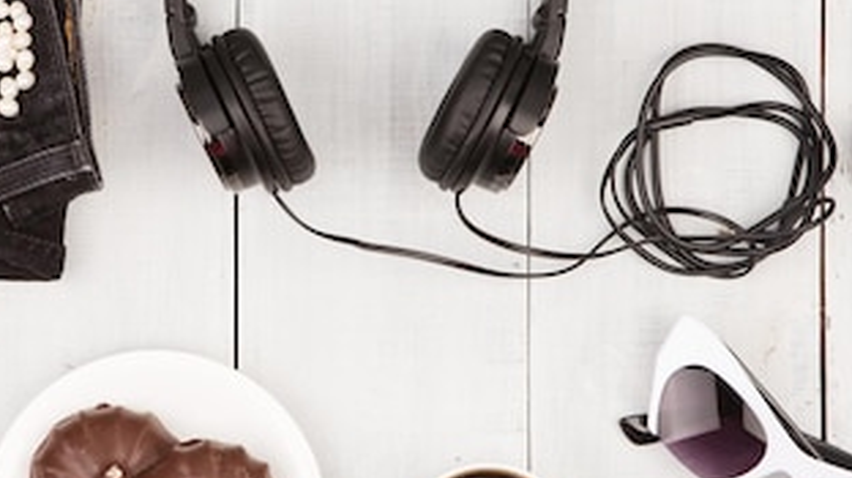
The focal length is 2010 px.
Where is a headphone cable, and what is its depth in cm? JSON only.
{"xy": [645, 192], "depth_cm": 82.6}
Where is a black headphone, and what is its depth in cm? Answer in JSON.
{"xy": [487, 75], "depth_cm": 77.5}
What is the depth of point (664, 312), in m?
0.843
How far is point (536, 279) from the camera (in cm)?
84.3
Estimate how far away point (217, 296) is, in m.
0.844
